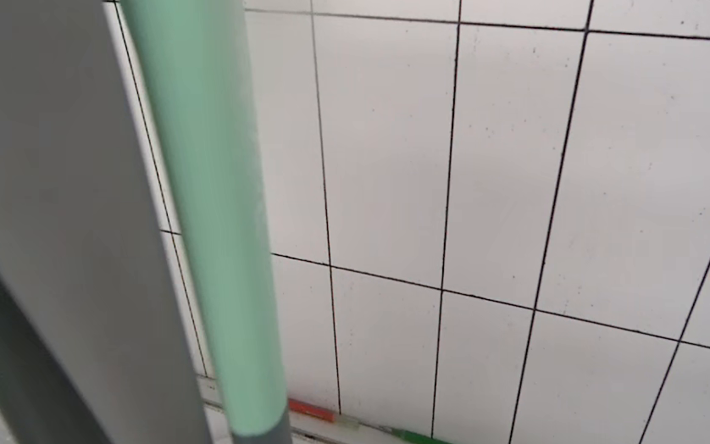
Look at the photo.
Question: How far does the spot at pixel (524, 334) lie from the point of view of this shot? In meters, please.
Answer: Looks like 0.37 meters.

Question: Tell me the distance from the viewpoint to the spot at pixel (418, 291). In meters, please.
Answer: About 0.38 meters.

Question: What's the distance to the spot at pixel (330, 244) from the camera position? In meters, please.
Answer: It's roughly 0.39 meters from the lens.

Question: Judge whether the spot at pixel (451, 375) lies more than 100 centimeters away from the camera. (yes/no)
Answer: no

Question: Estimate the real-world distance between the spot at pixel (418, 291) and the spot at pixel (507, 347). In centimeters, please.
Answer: Around 7 centimeters.

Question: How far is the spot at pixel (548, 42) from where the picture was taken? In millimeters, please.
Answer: Somewhere near 270 millimeters.

